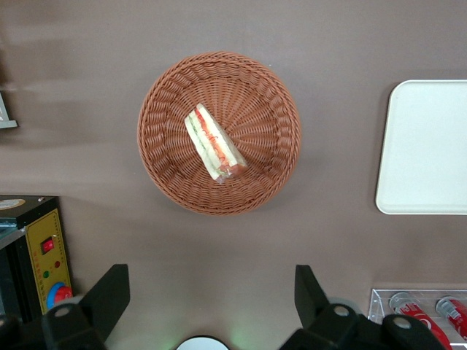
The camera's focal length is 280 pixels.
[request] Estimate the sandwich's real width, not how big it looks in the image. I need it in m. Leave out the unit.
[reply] 0.055
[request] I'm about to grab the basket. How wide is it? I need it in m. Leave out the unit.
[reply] 0.291
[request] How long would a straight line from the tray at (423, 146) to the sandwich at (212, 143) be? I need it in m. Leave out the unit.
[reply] 0.417
